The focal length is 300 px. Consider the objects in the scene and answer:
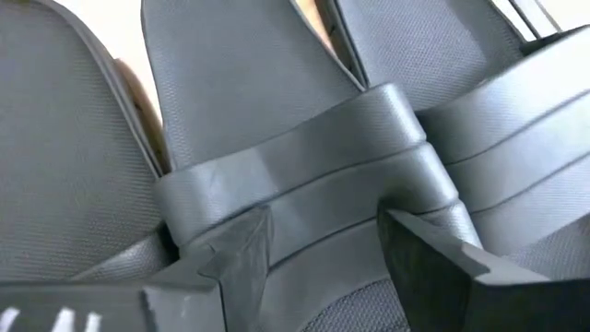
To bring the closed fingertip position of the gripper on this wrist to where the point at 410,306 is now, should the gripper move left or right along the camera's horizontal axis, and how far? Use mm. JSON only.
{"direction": "right", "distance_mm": 21}

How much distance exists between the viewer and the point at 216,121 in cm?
13.5

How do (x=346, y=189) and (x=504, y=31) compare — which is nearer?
(x=346, y=189)

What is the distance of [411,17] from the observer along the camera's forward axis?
5.90 inches

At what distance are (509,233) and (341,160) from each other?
7.6 centimetres

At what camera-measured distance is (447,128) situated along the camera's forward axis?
124 millimetres

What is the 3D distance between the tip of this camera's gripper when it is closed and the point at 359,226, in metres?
0.014

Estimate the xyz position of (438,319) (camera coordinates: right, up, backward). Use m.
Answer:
(0.033, -0.036, -0.071)

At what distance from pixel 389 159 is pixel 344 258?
4.1cm

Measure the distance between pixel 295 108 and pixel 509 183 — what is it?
95mm

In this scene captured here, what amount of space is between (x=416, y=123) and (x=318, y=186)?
0.142 feet

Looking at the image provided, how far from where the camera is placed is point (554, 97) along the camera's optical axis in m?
0.126

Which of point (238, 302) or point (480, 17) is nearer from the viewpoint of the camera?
point (238, 302)

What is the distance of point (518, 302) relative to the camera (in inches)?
1.91

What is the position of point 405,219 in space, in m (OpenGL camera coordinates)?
(0.032, -0.016, -0.093)

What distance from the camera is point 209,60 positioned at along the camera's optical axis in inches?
5.45

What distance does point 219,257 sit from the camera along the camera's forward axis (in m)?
0.067

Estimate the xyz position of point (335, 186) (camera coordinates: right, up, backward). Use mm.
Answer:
(13, -7, -113)

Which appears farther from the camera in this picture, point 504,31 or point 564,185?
point 504,31

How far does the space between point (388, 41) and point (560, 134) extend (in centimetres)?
8.4

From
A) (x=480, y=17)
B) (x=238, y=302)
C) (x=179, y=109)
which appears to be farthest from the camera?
(x=480, y=17)

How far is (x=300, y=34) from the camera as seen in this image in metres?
0.145

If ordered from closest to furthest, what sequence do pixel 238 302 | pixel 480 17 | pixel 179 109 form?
pixel 238 302
pixel 179 109
pixel 480 17

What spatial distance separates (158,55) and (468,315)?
0.487 ft

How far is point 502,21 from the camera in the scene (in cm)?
15.6

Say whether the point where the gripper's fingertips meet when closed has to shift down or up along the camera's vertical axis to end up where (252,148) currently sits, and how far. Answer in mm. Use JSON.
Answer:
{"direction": "up", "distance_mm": 25}

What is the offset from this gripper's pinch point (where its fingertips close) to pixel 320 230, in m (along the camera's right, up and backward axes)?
(-0.003, -0.005, -0.004)
